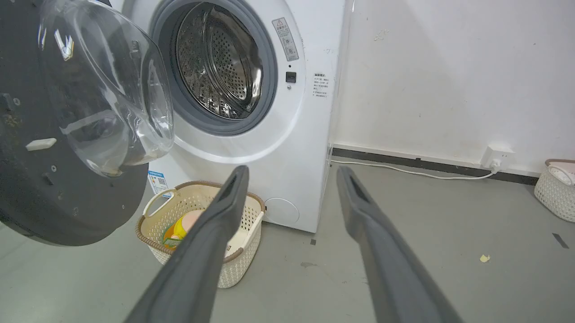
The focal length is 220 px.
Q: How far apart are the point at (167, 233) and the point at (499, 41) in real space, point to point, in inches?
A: 48.9 inches
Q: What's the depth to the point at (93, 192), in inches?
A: 11.6 inches
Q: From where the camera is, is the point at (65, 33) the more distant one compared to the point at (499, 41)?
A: No
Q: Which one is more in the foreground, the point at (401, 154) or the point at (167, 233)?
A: The point at (167, 233)
